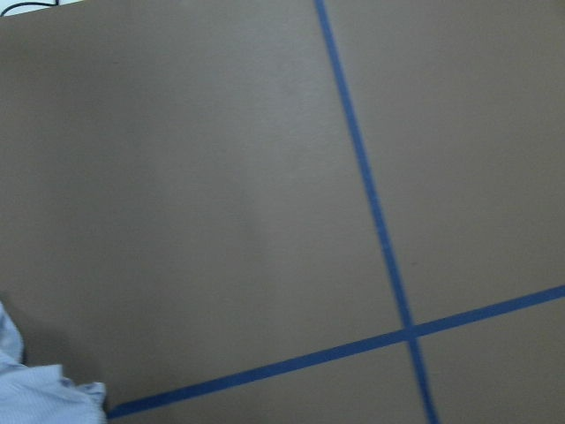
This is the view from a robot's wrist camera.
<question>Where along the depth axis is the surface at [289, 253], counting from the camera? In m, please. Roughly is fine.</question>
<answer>Approx. 0.37 metres</answer>
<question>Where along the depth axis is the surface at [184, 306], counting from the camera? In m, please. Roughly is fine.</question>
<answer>Approx. 0.36 metres</answer>
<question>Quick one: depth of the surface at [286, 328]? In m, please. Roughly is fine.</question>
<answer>Approx. 0.35 metres</answer>
